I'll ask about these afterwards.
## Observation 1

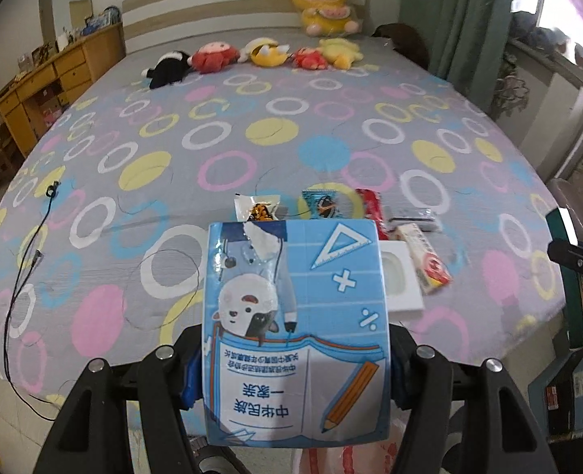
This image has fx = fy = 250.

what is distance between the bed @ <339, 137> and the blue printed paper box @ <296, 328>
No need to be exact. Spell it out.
Forty-seven centimetres.
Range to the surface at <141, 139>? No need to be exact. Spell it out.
Forty-seven centimetres.
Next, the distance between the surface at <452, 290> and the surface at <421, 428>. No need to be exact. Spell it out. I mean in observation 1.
Thirty-one centimetres.
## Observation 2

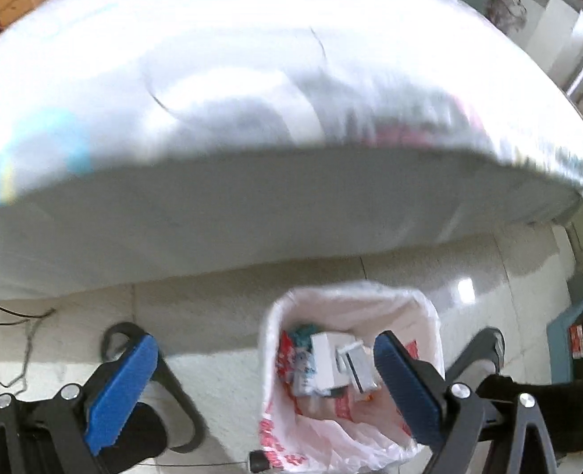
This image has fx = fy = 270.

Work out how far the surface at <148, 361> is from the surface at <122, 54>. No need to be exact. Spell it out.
Eighteen centimetres.
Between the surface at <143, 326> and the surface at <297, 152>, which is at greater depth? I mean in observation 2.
The surface at <143, 326>.
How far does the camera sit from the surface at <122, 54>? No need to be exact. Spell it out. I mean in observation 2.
Twelve centimetres.
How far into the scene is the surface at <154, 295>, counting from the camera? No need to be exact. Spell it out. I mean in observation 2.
Forty-nine centimetres.
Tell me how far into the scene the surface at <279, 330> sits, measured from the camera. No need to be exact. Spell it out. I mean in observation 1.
Seven centimetres.
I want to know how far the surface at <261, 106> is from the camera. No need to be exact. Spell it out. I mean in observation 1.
Fifty-five centimetres.
